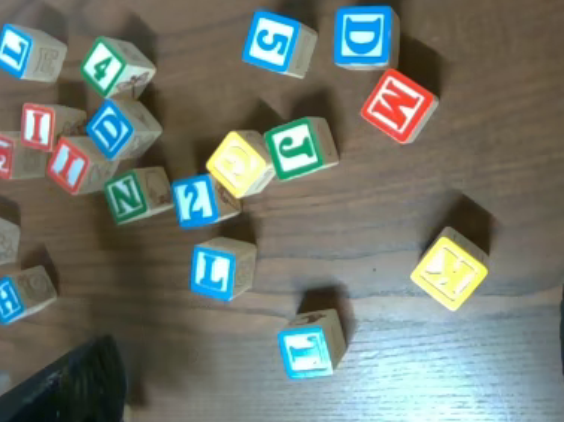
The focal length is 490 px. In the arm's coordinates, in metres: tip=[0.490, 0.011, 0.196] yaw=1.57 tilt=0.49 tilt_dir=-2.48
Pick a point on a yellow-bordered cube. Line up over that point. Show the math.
Yellow-bordered cube: pixel (448, 275)
Where the gripper would land: (435, 226)
Offset right in the picture ≈ 0.010 m
Offset up in the picture ≈ -0.021 m
Picture right, in the arm's axes = (cos(yaw), sin(yaw)) = (cos(1.57), sin(1.57)) = (0.001, 1.000)
Picture up, in the arm's axes = (-sin(yaw), cos(yaw)) = (-1.000, 0.001)
Move = offset right × picture right + offset up × picture up = 0.010 × (0.001, 1.000) + (-0.021) × (-1.000, 0.001) = (0.021, 0.010) m
Goal = tip + move = (0.490, 0.011) + (0.021, 0.010) = (0.511, 0.021) m
Distance to move = √(0.021² + 0.010²) = 0.023 m
Lined up before moving (within 0.02 m)? 0.023 ≥ 0.02, so no
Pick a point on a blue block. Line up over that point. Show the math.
Blue block: pixel (11, 58)
Where the gripper would land: (435, 226)
Offset right in the picture ≈ -0.293 m
Offset up in the picture ≈ 0.111 m
Picture right, in the arm's axes = (cos(yaw), sin(yaw)) = (cos(1.57), sin(1.57)) = (0.001, 1.000)
Picture up, in the arm's axes = (-sin(yaw), cos(yaw)) = (-1.000, 0.001)
Move = offset right × picture right + offset up × picture up = -0.293 × (0.001, 1.000) + 0.111 × (-1.000, 0.001) = (-0.111, -0.293) m
Goal = tip + move = (0.490, 0.011) + (-0.111, -0.293) = (0.379, -0.282) m
Distance to move = √((-0.111)² + (-0.293)²) = 0.313 m
Lined up before moving (within 0.02 m)? 0.313 ≥ 0.02, so no
